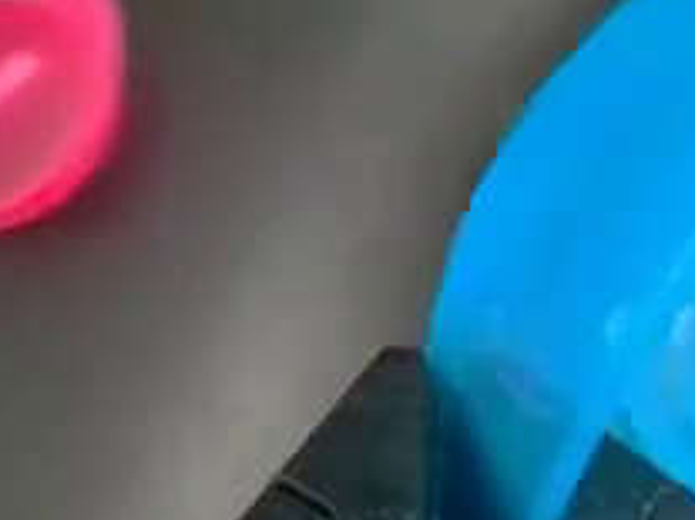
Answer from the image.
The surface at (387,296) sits 385 millimeters from the camera.
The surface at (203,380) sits 381 millimeters from the camera.
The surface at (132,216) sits 397 millimeters from the camera.
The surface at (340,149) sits 400 millimeters from the camera.
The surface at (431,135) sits 399 millimeters from the camera.
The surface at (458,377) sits 96 millimeters from the camera.
